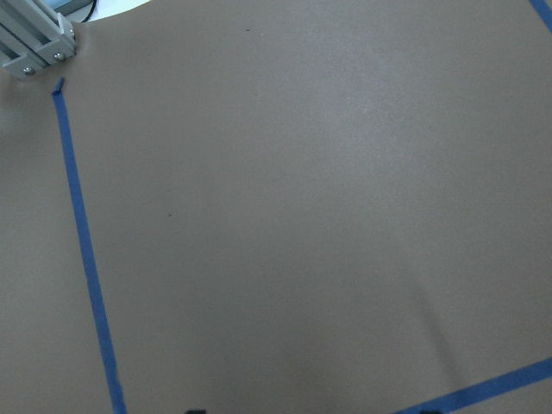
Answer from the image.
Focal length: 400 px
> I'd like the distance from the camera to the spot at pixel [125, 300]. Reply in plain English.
Looking through the camera, the spot at pixel [125, 300] is about 30.8 centimeters away.
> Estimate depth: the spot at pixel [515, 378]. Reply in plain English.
Looking through the camera, the spot at pixel [515, 378] is about 24.4 centimeters away.
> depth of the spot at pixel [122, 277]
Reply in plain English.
The spot at pixel [122, 277] lies at roughly 31.4 centimeters from the camera.
